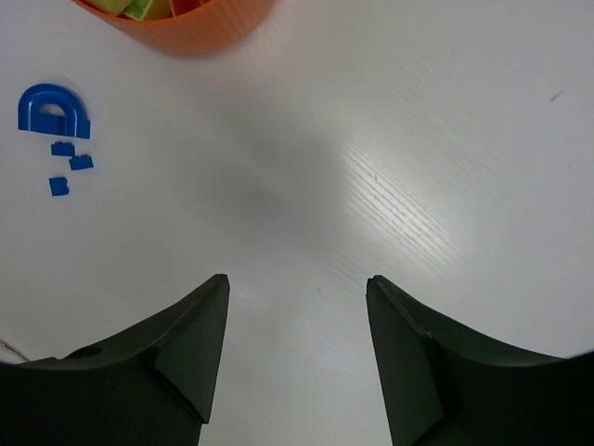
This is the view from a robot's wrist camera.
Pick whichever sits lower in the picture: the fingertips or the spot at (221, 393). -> the spot at (221, 393)
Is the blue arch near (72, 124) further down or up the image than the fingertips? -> up
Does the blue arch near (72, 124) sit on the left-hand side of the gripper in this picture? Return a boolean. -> true
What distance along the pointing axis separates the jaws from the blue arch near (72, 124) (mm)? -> 177
